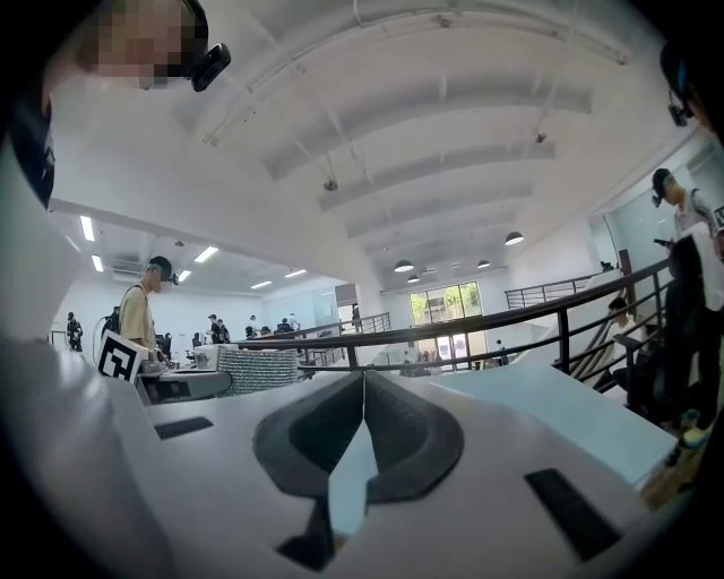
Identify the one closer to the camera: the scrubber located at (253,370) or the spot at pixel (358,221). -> The scrubber located at (253,370)
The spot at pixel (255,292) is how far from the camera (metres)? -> About 6.17 m
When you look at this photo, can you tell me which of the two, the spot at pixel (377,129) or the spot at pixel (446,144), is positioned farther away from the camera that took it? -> The spot at pixel (446,144)
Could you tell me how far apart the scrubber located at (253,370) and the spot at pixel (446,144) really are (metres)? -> About 3.98 m
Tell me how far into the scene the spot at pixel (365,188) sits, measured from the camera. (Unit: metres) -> About 3.43 m
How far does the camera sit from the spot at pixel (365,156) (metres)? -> About 2.66 m
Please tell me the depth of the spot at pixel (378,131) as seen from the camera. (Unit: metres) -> About 2.16 m
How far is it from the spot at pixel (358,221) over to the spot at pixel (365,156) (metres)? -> About 2.05 m
